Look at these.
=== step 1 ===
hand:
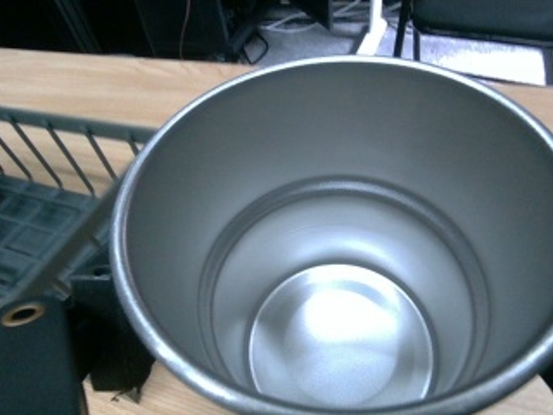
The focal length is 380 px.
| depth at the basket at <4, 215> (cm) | 23.7 |
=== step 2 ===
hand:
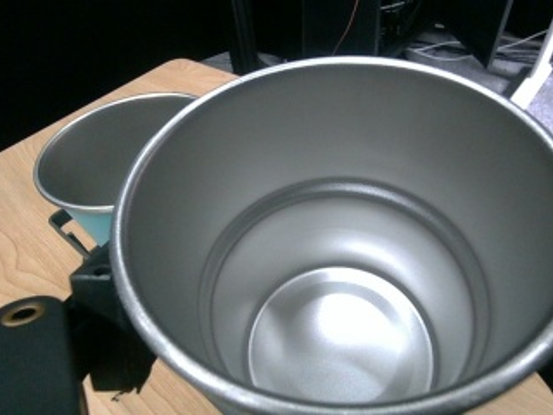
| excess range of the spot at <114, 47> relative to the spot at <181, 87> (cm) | 76.8 |
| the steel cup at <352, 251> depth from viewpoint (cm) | 11.8 |
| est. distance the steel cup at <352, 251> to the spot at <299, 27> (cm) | 147.2 |
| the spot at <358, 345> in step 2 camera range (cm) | 10.7 |
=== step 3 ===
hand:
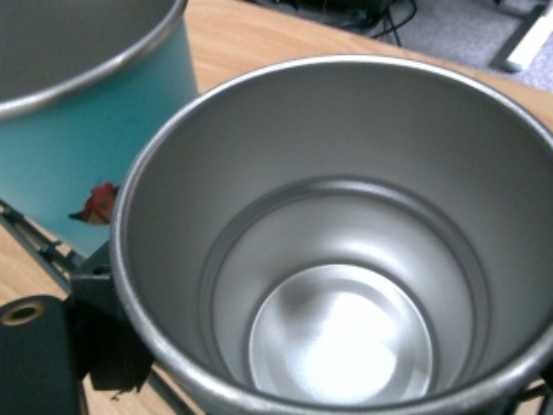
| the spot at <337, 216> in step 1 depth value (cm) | 11.3 |
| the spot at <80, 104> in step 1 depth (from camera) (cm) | 40.4 |
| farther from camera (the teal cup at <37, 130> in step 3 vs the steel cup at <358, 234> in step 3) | steel cup |
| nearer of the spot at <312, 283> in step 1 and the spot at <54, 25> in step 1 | spot at <312, 283> in step 1 |
